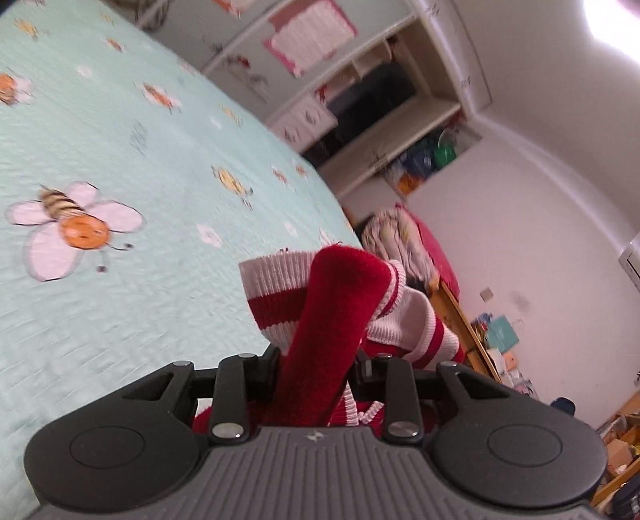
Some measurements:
distance from pixel (501, 260) to pixel (293, 99)? Give it in metres. A rough figure will do. Just the number.

2.1

Need depth of pixel (457, 97) from the camera. Give it in metres. A rough figure will do. Just the number.

2.4

So how far is pixel (457, 97) from pixel (321, 109)? Give it in metres. A rough figure will do. Just the number.

1.5

Estimate the camera's range to pixel (458, 226). Give it in metres. A rough figure will do. Just the number.

2.3

What is the Euclidean distance between pixel (469, 376) and pixel (302, 132)? Give it in metres. A rough figure will do. Just the number.

2.6

Which of the two, pixel (302, 132) or pixel (501, 260), is further from the camera?

pixel (302, 132)

Checking: how far is pixel (321, 109) from my camera right now? Give it in metres. A rough figure will do. Just the number.

2.2

How far from the camera would you say pixel (293, 99) is? Give it in metres. A rough figure will do. Just the number.

2.1

